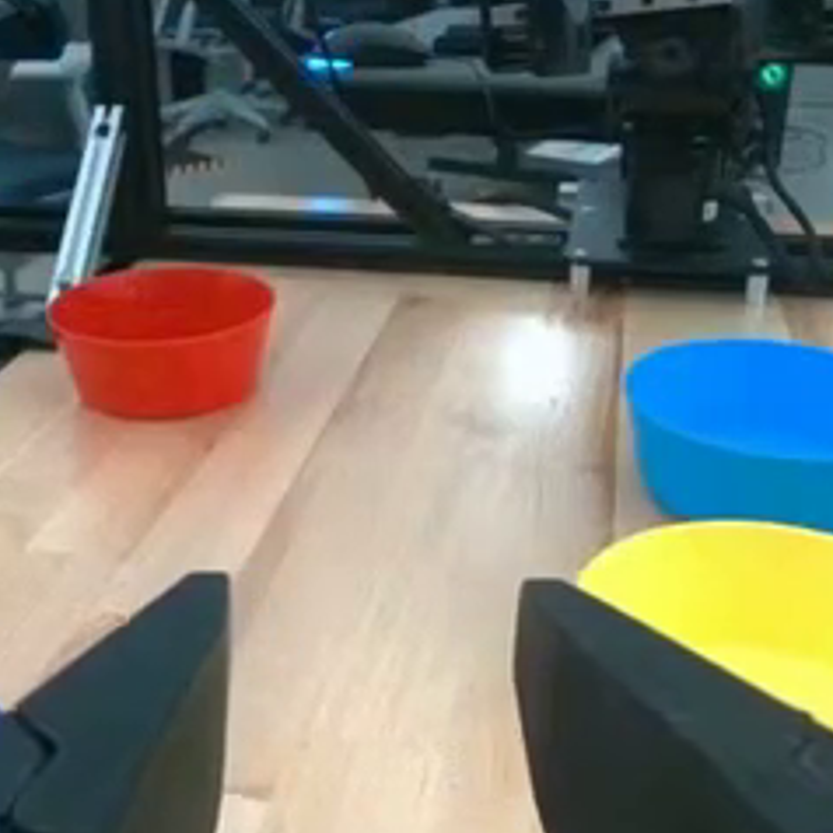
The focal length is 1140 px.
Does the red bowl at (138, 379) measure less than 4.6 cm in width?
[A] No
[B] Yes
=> [A] No
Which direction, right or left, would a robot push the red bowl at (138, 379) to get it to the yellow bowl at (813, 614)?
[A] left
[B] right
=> [B] right
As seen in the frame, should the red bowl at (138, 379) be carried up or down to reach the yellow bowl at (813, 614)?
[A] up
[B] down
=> [B] down
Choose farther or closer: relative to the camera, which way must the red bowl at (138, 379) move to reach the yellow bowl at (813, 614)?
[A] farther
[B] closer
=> [B] closer
